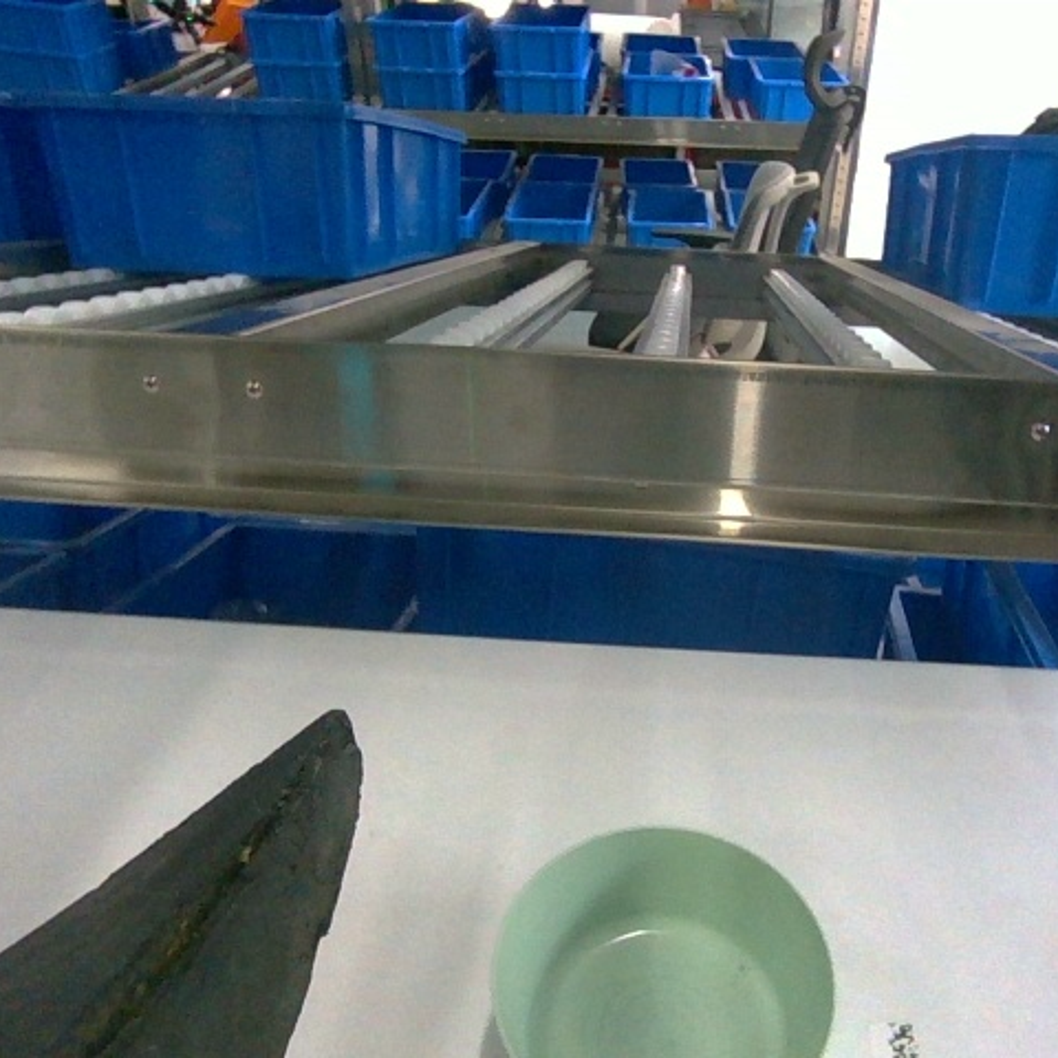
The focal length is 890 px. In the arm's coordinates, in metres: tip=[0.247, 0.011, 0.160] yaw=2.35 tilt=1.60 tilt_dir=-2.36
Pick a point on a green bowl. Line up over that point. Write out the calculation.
Green bowl: at (662, 946)
Where the gripper would land: below the image
Gap right in the image ≈ 0.000 m
Gap up in the image ≈ 0.163 m
Image right, in the arm's axes = (cos(yaw), sin(yaw)) = (cos(2.35), sin(2.35)) = (-0.703, 0.711)
Image up, in the arm's axes = (-sin(yaw), cos(yaw)) = (-0.711, -0.703)
Move = gap right × image right + gap up × image up = 0.000 × (-0.703, 0.711) + 0.163 × (-0.711, -0.703) = (-0.116, -0.115) m
Goal = tip + move = (0.247, 0.011) + (-0.116, -0.115) = (0.131, -0.104) m
Distance to move = √((-0.116)² + (-0.115)²) = 0.163 m
Lined up to begin with (within 0.02 m)? 0.163 ≥ 0.02, so no
